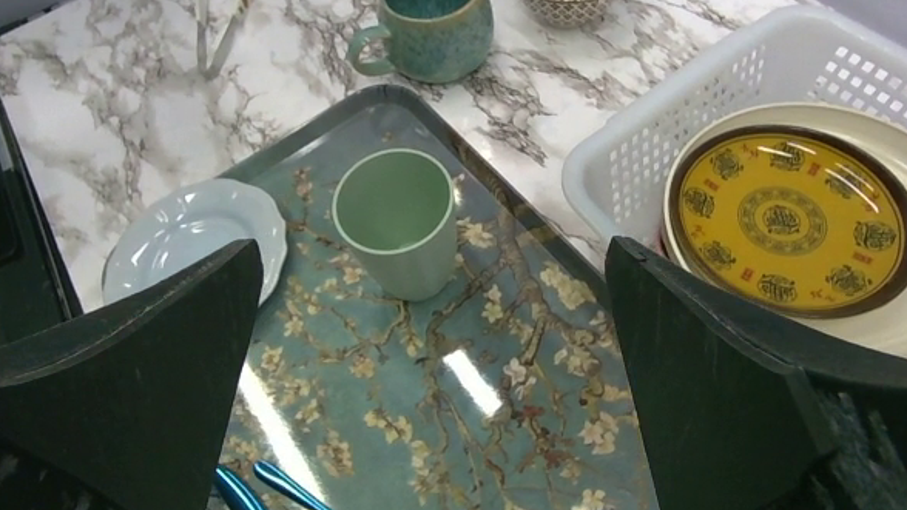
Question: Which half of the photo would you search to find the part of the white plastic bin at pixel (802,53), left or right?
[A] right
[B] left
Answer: [A] right

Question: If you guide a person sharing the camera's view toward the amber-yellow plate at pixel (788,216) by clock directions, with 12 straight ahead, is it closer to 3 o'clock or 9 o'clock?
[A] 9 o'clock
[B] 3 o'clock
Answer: [B] 3 o'clock

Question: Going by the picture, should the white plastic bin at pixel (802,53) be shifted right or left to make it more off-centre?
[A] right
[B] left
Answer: [A] right

